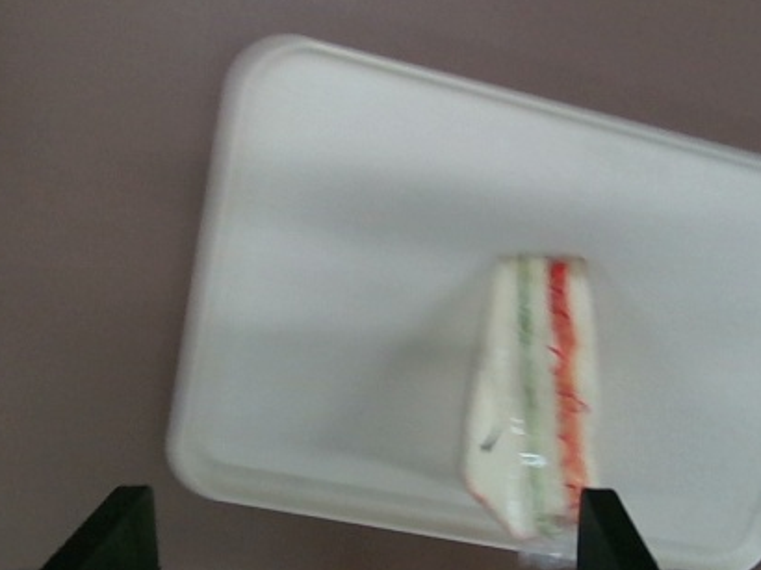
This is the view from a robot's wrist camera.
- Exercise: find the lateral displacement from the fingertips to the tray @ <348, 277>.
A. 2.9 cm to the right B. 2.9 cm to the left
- B
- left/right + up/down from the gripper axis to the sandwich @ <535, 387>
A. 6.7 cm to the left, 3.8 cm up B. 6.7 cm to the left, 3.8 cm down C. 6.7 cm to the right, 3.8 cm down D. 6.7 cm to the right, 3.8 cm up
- C
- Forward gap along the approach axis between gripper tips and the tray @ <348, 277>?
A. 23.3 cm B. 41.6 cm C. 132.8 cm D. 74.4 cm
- A
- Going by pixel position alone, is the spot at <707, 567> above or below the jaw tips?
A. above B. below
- B
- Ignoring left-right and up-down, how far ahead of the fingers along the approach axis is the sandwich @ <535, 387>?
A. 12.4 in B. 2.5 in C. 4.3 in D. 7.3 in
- D
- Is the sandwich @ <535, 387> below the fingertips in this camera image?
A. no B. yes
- A
